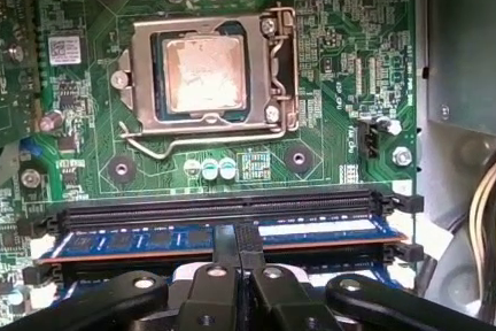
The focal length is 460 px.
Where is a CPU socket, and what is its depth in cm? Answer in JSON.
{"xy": [212, 78], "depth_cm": 18.4}
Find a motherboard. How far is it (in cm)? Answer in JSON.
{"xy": [167, 16], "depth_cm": 18.3}
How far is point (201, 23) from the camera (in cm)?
18.2
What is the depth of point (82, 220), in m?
0.19
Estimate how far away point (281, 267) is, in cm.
12.8
